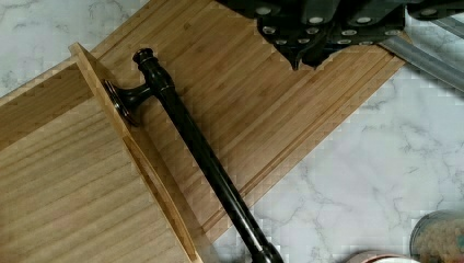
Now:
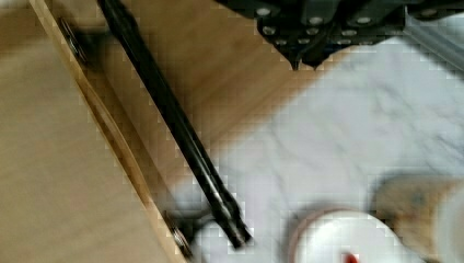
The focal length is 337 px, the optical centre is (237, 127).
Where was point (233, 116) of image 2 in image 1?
[265, 161]
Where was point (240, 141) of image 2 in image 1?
[273, 185]
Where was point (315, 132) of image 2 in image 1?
[347, 172]
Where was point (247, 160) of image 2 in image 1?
[281, 204]
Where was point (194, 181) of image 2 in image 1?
[230, 227]
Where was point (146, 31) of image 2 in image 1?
[180, 86]
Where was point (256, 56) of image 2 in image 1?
[283, 103]
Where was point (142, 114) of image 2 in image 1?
[179, 164]
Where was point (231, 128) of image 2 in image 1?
[263, 173]
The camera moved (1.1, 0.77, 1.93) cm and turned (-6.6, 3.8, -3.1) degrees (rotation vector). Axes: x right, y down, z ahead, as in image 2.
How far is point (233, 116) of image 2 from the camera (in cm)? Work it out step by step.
Match in image 1: (265, 161)
Lens distortion: small
With the camera's turn undone = (265, 161) rotated by (6.6, -3.8, 3.1) degrees = (242, 123)
Parallax in x = 242 - 233 = 9 px, too small to triangulate
Depth by eye ≈ 41.5 cm
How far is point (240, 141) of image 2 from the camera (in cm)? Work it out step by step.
Match in image 1: (273, 185)
Lens distortion: small
With the camera's turn undone = (273, 185) rotated by (6.6, -3.8, 3.1) degrees = (248, 147)
Parallax in x = 248 - 240 = 8 px, too small to triangulate
Depth by eye ≈ 42.2 cm
